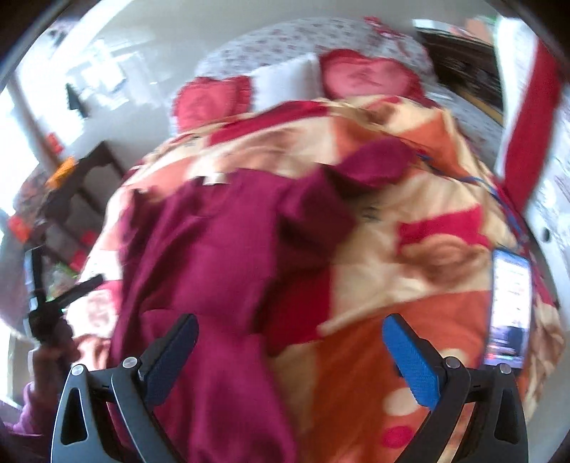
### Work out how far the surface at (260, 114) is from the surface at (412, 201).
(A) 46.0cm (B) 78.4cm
A

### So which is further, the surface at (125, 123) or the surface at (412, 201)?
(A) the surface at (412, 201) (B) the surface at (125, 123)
B

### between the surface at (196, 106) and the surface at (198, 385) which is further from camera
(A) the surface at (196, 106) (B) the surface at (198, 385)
A

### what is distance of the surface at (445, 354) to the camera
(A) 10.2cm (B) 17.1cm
B

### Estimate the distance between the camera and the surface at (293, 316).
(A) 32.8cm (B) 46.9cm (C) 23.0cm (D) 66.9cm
C

